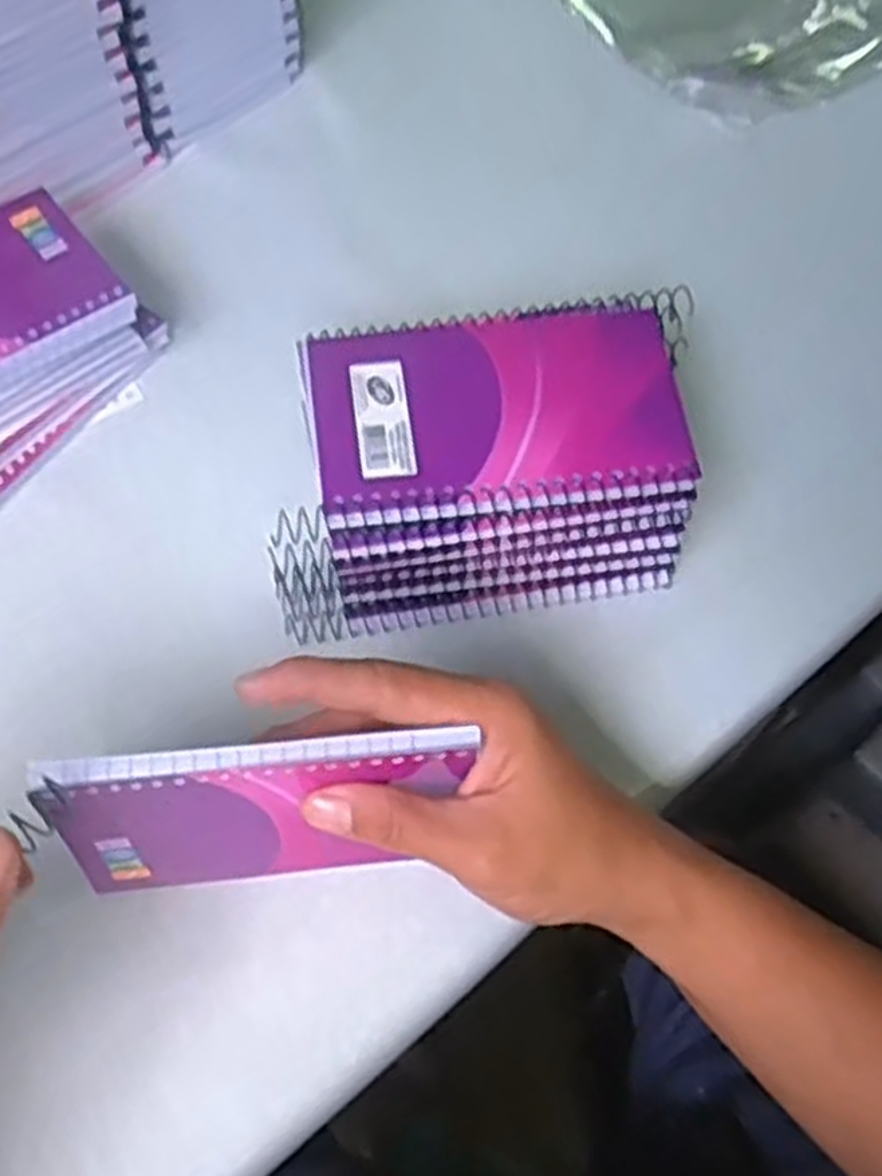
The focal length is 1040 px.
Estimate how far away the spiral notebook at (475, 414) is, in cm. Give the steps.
Edges: (313, 437), (680, 391)
Physical size ≈ 13.3 cm
Apparent size = √((680 − 313)² + (437 − 391)²) = 370 px
Depth = focal length × physical size ÷ apparent size = 1040 × 13.3 ÷ 370 = 37.4 cm
